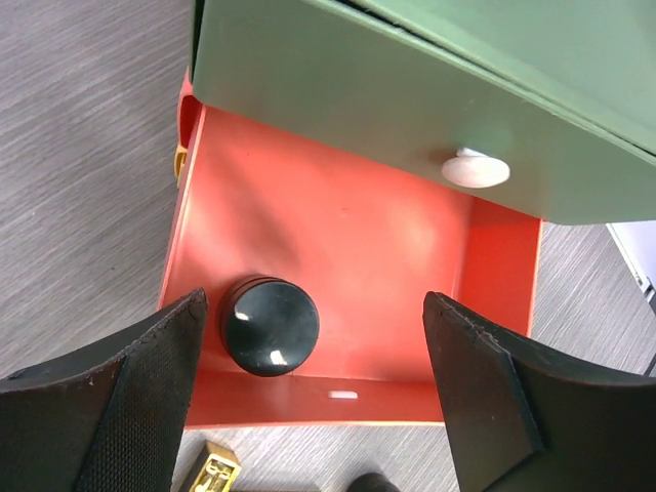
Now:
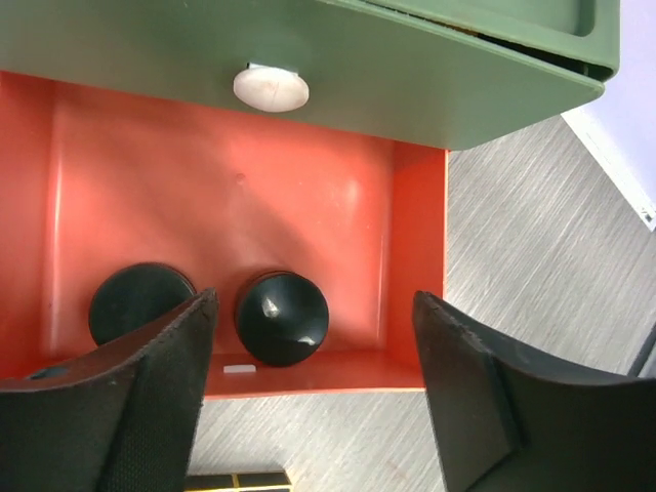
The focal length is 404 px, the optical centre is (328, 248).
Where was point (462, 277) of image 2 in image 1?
hidden
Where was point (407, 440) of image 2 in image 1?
[430, 470]
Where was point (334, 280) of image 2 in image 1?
[410, 317]
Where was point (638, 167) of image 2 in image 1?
[633, 235]
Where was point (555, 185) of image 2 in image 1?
[572, 245]
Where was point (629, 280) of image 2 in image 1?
[624, 338]
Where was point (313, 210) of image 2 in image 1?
[400, 251]
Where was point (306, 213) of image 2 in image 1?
[395, 253]
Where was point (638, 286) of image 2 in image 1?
[630, 344]
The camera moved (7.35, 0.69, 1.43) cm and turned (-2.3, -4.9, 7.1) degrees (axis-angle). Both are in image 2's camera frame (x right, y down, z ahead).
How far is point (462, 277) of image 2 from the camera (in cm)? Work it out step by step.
Match in image 1: hidden, so can't triangulate
Depth by eye ≈ 34.8 cm
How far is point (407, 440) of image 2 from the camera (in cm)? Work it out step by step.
Match in image 1: (430, 470)
Lens distortion: small
With the camera's turn undone = (430, 470) rotated by (2.3, 4.9, -7.1) degrees = (491, 439)
Disparity in x = 491 - 407 = 84 px
Pixels from centre = 491 - 328 = 163 px
Depth = (focal length · move right - pixels from centre · move ahead) / disparity = (404 · 7.35 - 163 · 1.43) / 84 = (2969.4 - 233.09) / 84 = 2736.31 / 84 = 32.6 cm
